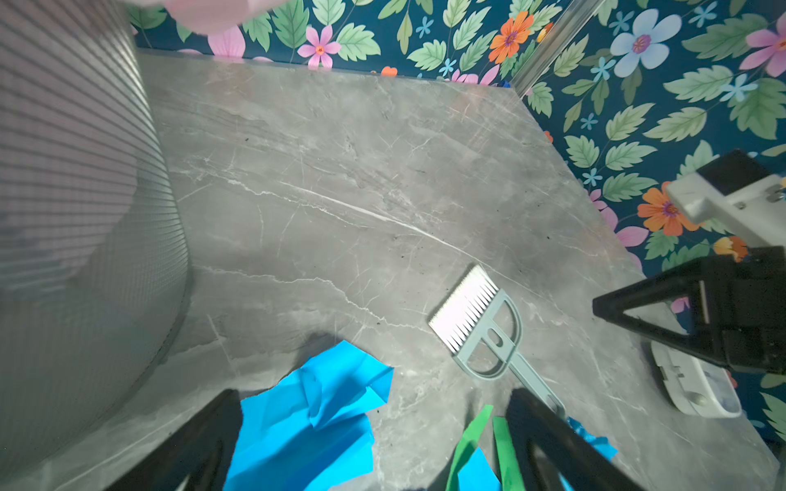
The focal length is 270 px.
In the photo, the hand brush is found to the right of the gripper.
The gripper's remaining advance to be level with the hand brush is seven inches.
